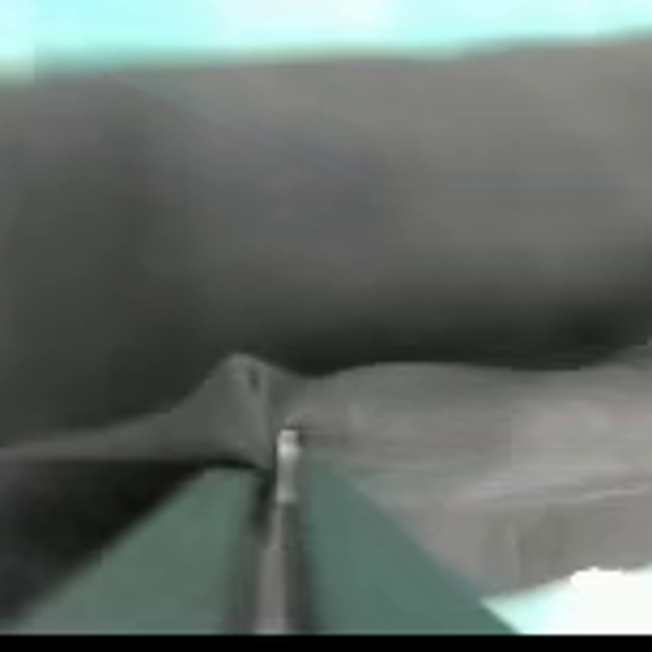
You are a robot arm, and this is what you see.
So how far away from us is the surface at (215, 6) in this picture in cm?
Approx. 21.4 cm.
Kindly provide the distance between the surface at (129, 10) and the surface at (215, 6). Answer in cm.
Approx. 1.9 cm.
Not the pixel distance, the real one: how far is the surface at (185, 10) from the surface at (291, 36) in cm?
Approx. 2.4 cm.
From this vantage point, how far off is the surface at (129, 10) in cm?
Approx. 20.7 cm.
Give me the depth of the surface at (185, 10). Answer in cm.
Approx. 21.2 cm.
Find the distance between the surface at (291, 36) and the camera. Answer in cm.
Approx. 22.2 cm.
